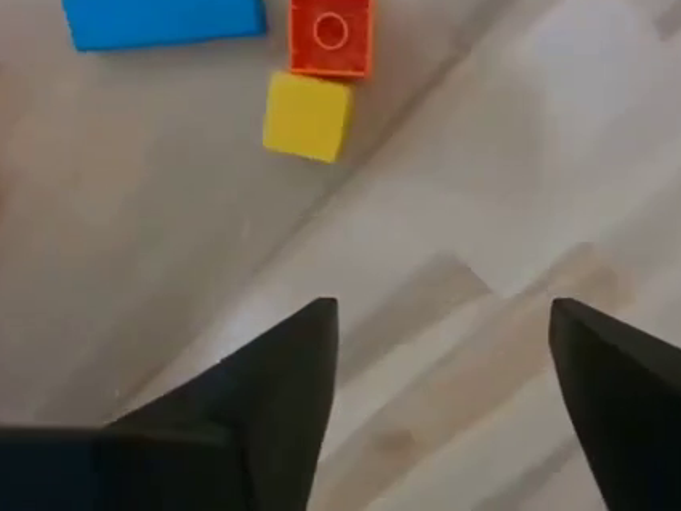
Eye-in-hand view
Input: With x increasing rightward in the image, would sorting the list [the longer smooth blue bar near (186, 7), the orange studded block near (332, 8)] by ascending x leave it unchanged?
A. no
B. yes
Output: B
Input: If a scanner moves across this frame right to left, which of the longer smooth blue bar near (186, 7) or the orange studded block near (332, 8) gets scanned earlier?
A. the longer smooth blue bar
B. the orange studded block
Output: B
